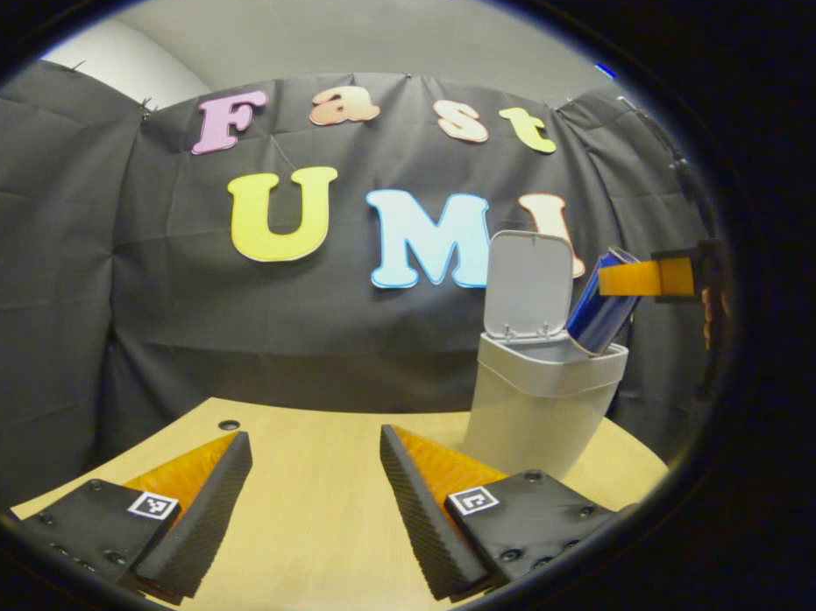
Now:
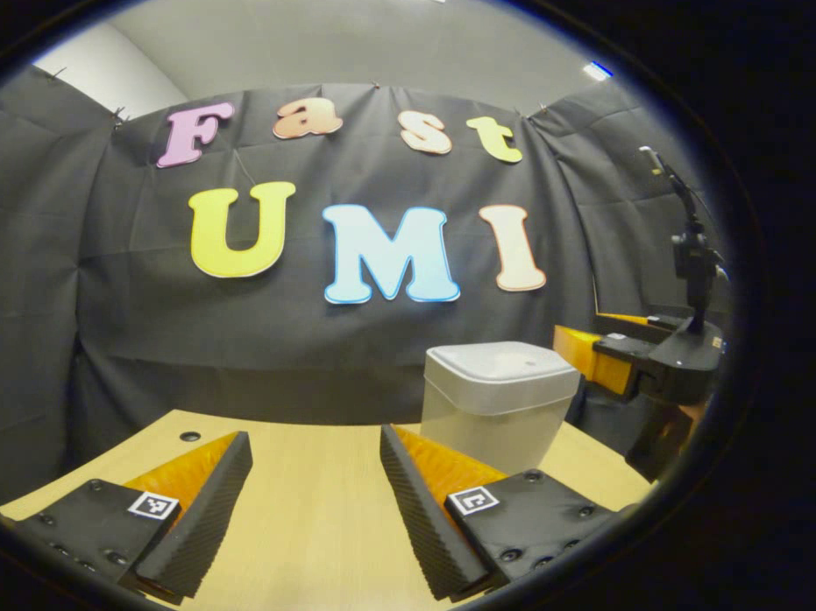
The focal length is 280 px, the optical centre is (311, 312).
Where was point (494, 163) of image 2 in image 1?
[530, 152]
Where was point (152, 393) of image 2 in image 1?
[188, 381]
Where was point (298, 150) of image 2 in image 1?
[336, 136]
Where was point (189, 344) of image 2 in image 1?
[231, 330]
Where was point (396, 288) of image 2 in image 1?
[442, 273]
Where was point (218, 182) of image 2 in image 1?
[257, 167]
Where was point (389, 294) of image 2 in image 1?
[436, 279]
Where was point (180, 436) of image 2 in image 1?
[218, 425]
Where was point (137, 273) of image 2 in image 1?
[175, 259]
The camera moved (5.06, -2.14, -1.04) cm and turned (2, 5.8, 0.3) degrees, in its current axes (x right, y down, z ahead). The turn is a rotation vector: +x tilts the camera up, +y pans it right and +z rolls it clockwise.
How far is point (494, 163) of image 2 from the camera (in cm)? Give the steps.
In image 1: (530, 152)
Lens distortion: too large to triangulate
Estimated depth ≈ 72.4 cm
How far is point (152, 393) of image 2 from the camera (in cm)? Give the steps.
In image 1: (188, 381)
Lens distortion: too large to triangulate
Estimated depth ≈ 84.5 cm
